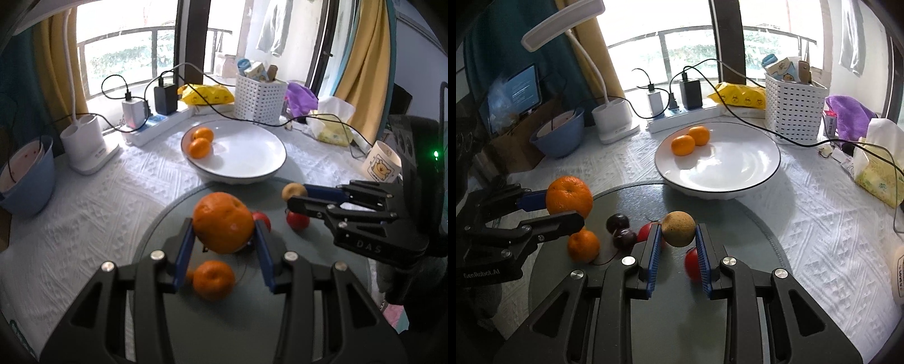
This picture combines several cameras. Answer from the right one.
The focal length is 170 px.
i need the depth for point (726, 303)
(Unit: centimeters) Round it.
Around 12 cm.
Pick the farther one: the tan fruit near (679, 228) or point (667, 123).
Point (667, 123).
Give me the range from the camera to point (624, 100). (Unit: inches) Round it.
Around 15 in.
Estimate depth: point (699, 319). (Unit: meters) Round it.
Around 0.11 m.
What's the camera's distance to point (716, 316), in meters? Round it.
Around 0.11 m.
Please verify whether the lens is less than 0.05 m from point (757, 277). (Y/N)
N.
